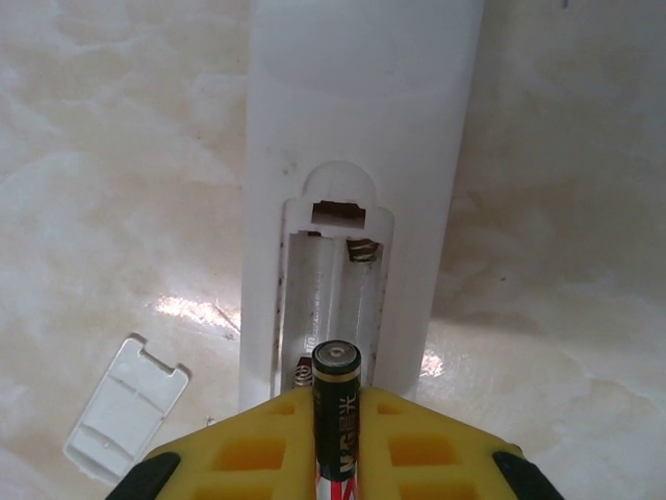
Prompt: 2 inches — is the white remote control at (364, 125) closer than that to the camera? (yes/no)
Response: No.

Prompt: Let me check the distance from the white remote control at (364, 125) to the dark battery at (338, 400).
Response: 2.2 inches.

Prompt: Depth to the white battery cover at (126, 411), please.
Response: 5.6 inches.

